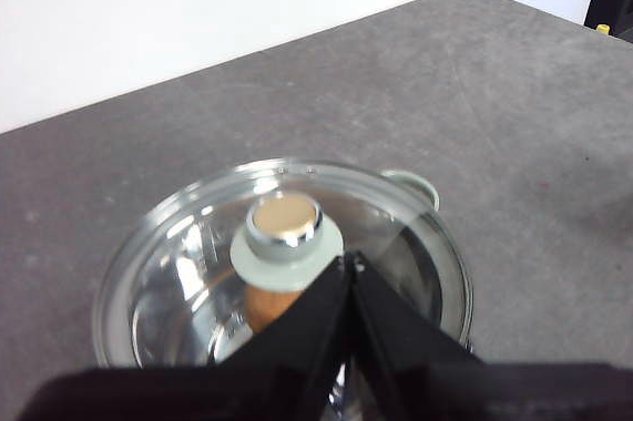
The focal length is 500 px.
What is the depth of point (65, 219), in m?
0.567
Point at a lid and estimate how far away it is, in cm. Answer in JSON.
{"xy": [258, 226], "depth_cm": 29.5}
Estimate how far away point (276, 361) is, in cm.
7.8
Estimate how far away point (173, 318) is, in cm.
38.0
